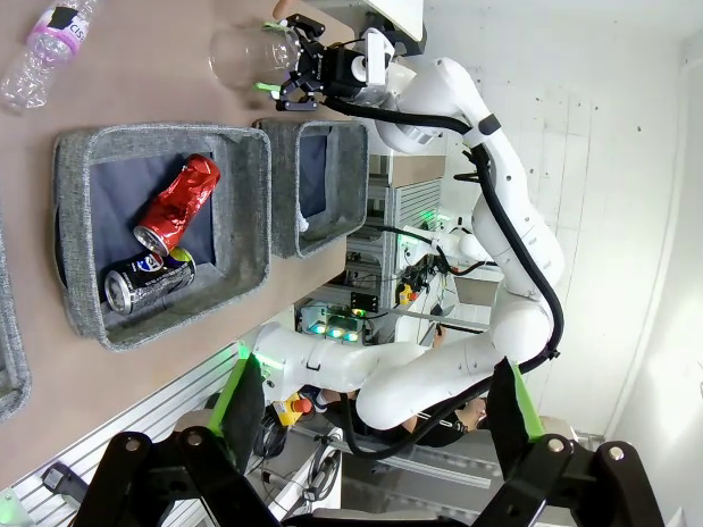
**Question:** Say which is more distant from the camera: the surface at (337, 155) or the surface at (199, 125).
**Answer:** the surface at (337, 155)

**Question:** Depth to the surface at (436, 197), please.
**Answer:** 260 centimetres

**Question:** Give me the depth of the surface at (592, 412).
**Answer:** 347 centimetres

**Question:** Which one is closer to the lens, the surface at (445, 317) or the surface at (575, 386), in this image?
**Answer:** the surface at (445, 317)

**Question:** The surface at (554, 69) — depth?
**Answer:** 277 centimetres

